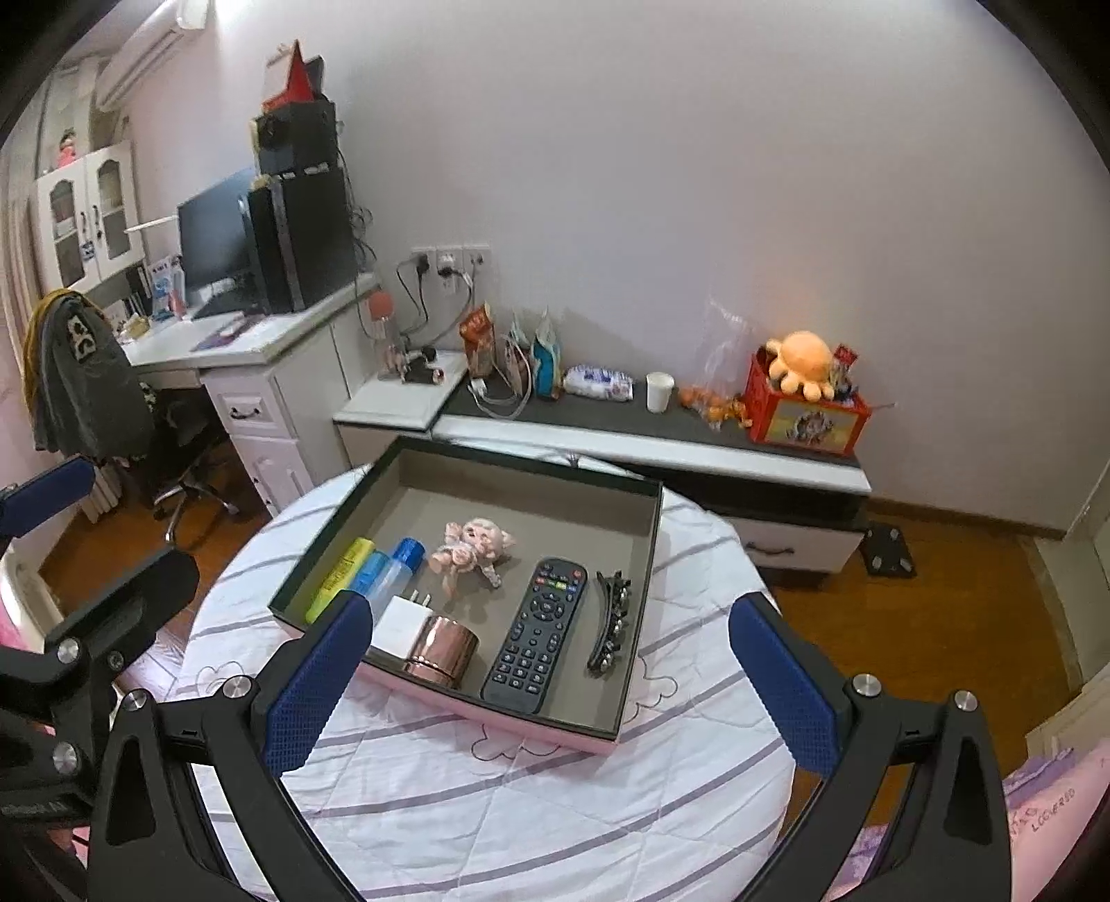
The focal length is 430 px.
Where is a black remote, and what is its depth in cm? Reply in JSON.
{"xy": [522, 671], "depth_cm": 28.8}
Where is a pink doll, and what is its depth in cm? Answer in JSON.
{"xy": [476, 543], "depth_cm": 34.9}
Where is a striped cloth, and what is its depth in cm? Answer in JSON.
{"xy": [429, 806], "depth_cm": 22.4}
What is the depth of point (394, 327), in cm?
112.8
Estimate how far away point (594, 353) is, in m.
1.218
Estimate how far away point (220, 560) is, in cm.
120.9
